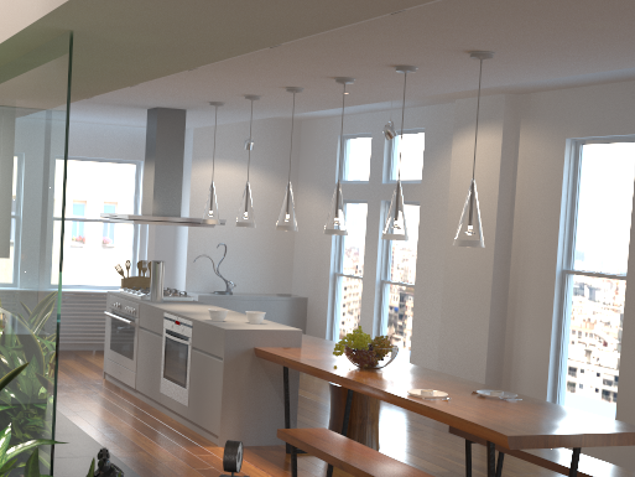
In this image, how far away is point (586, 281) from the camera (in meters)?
8.43

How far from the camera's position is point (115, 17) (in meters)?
3.58

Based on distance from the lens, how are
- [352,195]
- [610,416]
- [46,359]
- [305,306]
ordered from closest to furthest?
[46,359] < [610,416] < [352,195] < [305,306]

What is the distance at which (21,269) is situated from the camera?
4.45m

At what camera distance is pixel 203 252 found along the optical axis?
12122mm

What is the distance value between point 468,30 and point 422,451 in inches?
149

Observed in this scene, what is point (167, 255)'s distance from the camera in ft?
40.7

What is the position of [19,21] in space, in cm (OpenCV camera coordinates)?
(-109, -79, 395)

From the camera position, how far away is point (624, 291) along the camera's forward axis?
8074 millimetres

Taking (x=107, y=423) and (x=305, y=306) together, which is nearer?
(x=107, y=423)

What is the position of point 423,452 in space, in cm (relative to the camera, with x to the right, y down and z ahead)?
(76, 153, 794)

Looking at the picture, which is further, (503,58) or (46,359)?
(503,58)

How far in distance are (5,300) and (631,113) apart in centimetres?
495

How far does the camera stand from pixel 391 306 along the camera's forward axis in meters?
10.8

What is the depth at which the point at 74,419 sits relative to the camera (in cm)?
820

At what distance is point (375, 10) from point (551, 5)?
1.41 meters

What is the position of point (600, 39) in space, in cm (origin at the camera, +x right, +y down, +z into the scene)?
(128, -91, 522)

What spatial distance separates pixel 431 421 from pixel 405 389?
3.07 meters

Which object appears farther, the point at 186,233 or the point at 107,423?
the point at 186,233

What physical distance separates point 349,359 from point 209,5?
3.99 metres

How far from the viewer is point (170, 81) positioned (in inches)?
299

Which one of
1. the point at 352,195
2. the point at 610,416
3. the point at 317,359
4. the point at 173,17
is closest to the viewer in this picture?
the point at 173,17

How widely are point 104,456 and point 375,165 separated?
659 cm
